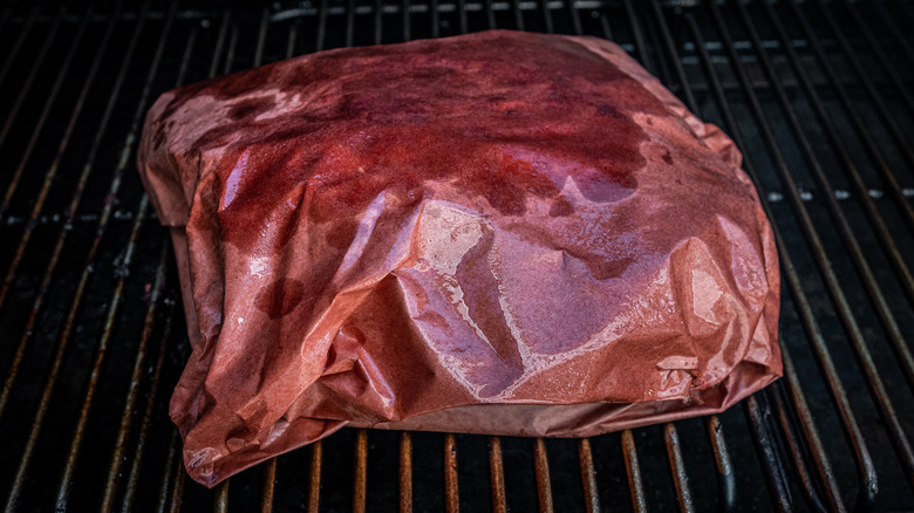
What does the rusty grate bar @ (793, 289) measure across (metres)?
0.007 m
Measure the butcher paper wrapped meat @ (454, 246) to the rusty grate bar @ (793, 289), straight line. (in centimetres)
26.4 cm
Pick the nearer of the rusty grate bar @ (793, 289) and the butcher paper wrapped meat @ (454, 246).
the butcher paper wrapped meat
